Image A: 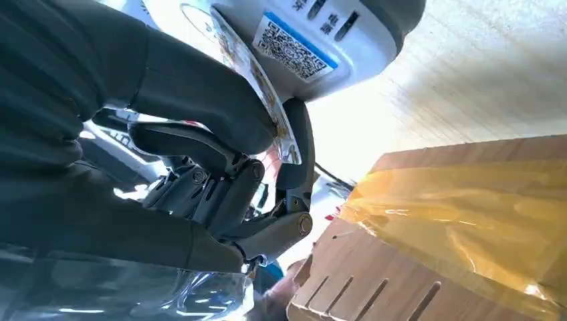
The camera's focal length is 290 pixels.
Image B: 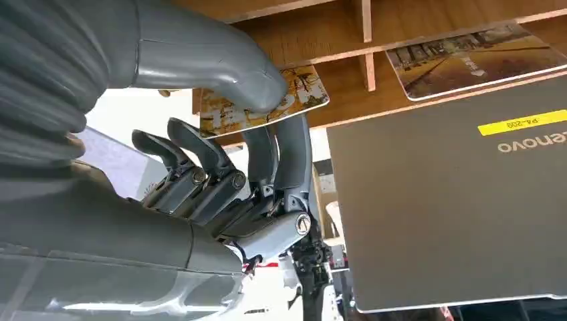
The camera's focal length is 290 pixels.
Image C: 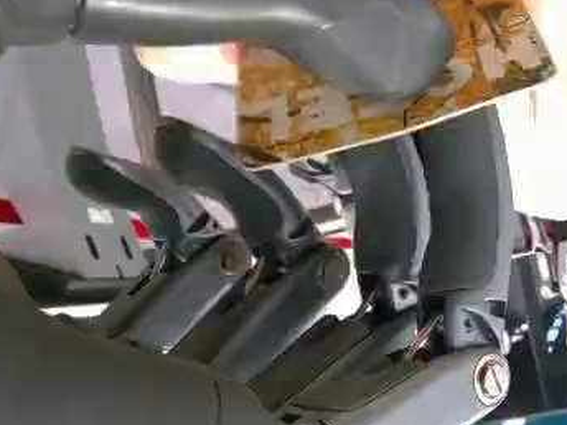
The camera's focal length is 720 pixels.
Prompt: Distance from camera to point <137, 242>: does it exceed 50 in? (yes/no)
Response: yes

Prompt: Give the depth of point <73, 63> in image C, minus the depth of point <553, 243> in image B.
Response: 53.9 in

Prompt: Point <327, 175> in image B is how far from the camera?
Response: around 119.5 in

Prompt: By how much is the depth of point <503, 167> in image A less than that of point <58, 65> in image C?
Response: 56.0 in

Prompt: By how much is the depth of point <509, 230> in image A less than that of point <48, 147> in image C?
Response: 52.8 in

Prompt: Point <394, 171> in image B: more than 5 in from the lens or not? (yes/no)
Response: yes

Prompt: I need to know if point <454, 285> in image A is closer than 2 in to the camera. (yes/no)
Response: no

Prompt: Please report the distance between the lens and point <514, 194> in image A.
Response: around 3.8 in

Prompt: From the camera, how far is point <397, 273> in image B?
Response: around 8.7 in

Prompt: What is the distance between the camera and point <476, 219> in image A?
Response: around 4.1 in

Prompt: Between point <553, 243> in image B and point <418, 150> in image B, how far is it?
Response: around 4.7 in

